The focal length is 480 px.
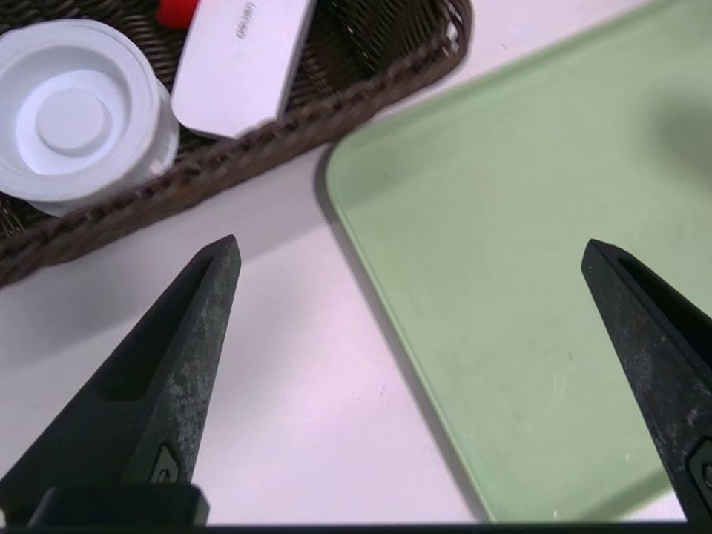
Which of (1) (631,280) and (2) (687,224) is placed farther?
(2) (687,224)

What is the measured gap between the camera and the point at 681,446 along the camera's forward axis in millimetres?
84

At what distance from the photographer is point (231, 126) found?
10.57 inches

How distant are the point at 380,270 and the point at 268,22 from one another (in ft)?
0.515

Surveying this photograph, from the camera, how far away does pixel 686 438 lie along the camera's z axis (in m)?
0.082

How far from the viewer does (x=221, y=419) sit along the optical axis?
27.9 cm

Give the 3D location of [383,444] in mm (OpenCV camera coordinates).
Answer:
(16, 103, 275)

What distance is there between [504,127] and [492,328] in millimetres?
132

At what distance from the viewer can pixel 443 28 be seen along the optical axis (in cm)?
21.2

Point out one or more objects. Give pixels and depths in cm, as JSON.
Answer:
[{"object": "flat white box", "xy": [240, 67], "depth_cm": 27.1}, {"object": "dark basket", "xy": [337, 118], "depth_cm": 21.0}]

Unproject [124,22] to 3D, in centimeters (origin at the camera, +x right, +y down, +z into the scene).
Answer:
(-15.0, -15.9, 31.4)

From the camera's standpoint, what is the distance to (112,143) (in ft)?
0.901

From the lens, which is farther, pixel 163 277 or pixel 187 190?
pixel 163 277

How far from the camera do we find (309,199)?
1.002ft

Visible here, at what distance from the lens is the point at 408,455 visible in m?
0.273

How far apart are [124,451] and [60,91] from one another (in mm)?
281

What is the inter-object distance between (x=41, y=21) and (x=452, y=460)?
1.185 feet
